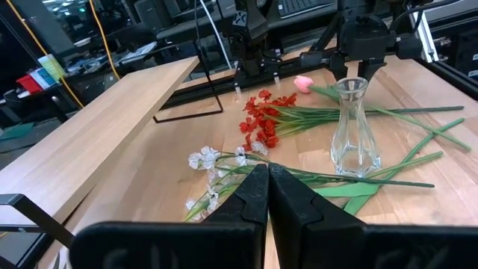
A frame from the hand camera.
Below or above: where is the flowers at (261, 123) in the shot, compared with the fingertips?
above
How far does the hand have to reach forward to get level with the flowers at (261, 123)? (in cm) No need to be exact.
34 cm
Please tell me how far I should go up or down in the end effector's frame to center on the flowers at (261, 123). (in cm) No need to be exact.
down: 8 cm
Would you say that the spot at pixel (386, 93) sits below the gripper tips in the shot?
no
